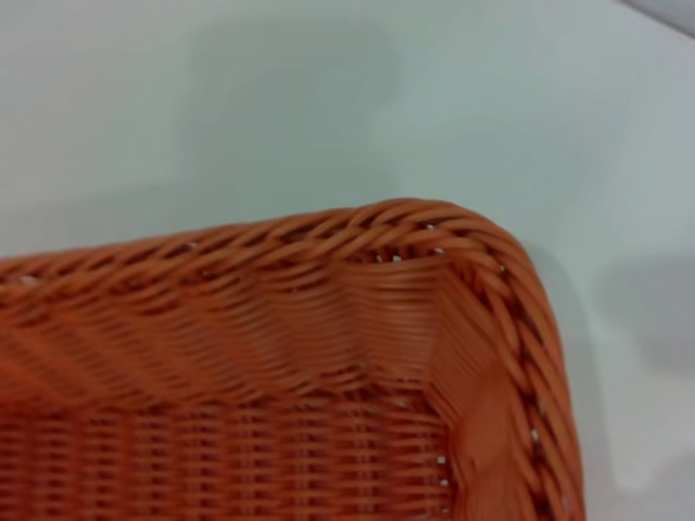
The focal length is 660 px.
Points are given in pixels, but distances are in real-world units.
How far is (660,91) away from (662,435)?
0.165m

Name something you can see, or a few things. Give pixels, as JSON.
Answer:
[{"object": "basket", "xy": [434, 233]}]

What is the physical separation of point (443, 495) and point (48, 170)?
0.771 ft

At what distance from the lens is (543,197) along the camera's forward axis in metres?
0.307

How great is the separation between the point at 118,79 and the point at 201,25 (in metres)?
0.050

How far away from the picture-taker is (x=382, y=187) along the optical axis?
1.012ft

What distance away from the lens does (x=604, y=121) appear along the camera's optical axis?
1.049 ft

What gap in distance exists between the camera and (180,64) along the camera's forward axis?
33.2 cm

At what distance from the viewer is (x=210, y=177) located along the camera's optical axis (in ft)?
1.028

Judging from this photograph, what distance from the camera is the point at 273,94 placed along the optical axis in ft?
1.065

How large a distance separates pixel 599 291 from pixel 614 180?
0.056 m

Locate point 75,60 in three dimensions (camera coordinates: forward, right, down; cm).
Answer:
(33.6, -14.1, -10.2)

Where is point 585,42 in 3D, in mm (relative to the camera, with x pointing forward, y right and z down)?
(333, 116, -110)

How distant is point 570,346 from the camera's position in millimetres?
287

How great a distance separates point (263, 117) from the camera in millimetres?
321
